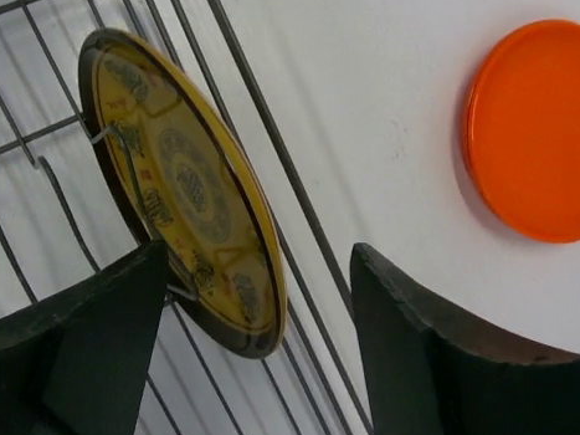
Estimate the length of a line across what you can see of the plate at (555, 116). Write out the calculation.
True size ~ 15.2 cm
Edges: (553, 20), (553, 241)
Size in pixels = 241 - 20 = 221 px
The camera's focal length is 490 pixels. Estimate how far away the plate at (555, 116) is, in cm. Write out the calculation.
Depth = focal length * true size / size in pixels = 490 * 15.2 / 221 = 33.7 cm
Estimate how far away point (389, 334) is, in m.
0.092
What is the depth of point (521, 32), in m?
0.323
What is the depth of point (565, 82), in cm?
34.2
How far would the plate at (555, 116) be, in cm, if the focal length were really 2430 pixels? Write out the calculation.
Depth = focal length * true size / size in pixels = 2430 * 15.2 / 221 = 167.1 cm
